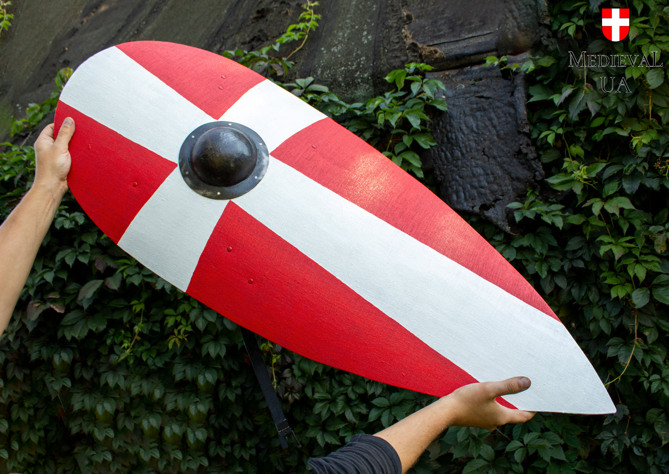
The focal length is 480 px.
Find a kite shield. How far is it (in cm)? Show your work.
Position in the image: (305, 230)
Edges: (64, 90), (614, 411)
Size in pixels = sqrt((614 - 64)^2 + (411 - 90)^2) = 637 px
Physical size: about 106.1 cm
Distance from the camera = focal length * physical size / size in pixels = 480 * 106.1 / 637 = 79.9 cm
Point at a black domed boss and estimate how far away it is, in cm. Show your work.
Position in the image: (222, 160)
Edges: (178, 162), (269, 156)
Size in pixels = sqrt((269 - 178)^2 + (162 - 156)^2) = 91 px
Physical size: about 15.1 cm
Distance from the camera = focal length * physical size / size in pixels = 480 * 15.1 / 91 = 79.6 cm
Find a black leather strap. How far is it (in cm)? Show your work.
Position in the image: (267, 387)
Edges: (245, 328), (288, 446)
Size in pixels = sqrt((288 - 245)^2 + (446 - 328)^2) = 126 px
Physical size: about 21.7 cm
Distance from the camera = focal length * physical size / size in pixels = 480 * 21.7 / 126 = 82.7 cm
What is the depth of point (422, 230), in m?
0.82
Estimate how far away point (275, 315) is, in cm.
78.1
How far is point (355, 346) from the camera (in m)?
0.78
